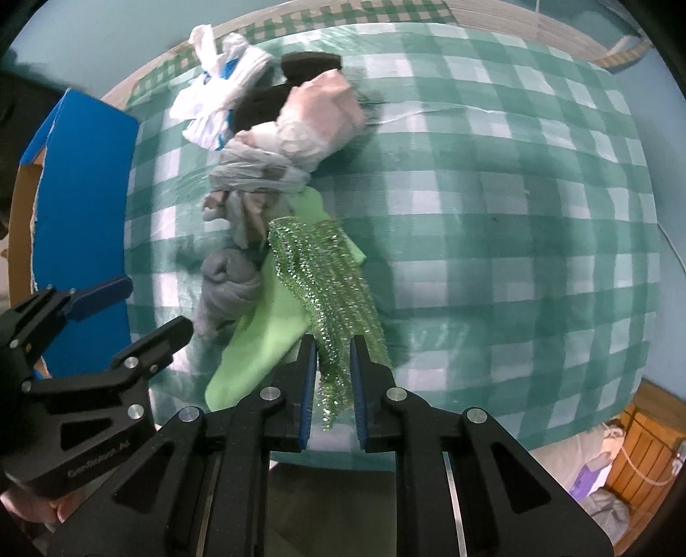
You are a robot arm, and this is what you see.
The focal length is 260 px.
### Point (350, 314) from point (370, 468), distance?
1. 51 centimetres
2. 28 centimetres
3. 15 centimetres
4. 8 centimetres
3. 15 centimetres

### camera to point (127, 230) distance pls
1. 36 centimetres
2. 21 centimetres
2. 21 centimetres

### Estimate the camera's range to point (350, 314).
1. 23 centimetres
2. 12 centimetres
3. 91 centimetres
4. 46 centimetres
2. 12 centimetres

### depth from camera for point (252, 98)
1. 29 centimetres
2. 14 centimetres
2. 14 centimetres

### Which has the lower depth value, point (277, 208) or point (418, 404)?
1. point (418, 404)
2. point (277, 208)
1. point (418, 404)

